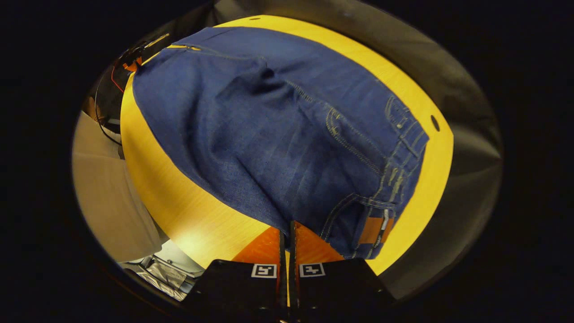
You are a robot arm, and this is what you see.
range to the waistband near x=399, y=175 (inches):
5.8
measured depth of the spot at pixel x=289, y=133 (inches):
5.9
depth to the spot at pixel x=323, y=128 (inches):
6.0
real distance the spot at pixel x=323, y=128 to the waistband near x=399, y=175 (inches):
4.8
